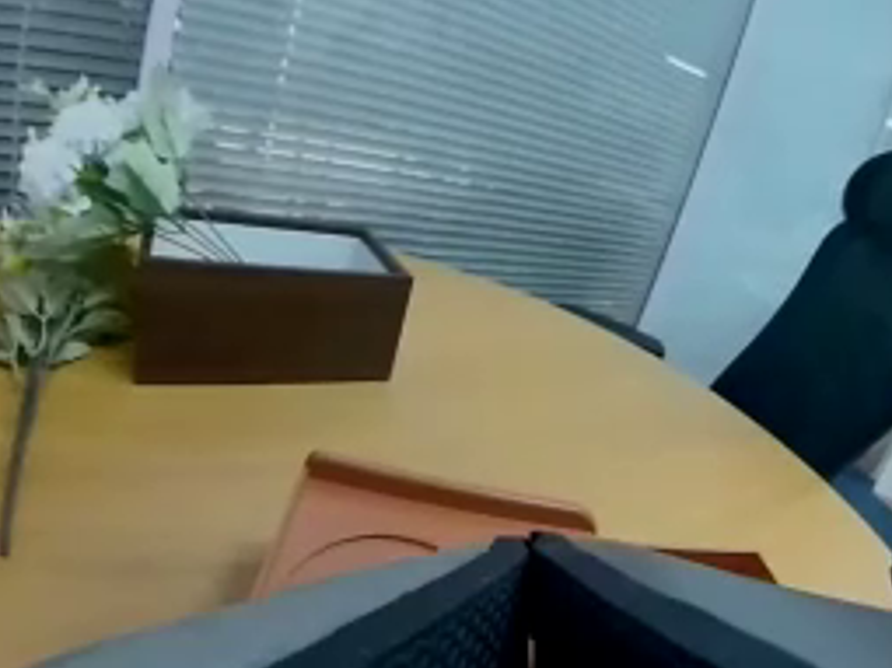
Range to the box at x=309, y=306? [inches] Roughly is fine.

Looks like 15 inches.

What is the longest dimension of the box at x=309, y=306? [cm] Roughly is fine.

Somewhere around 20 centimetres.

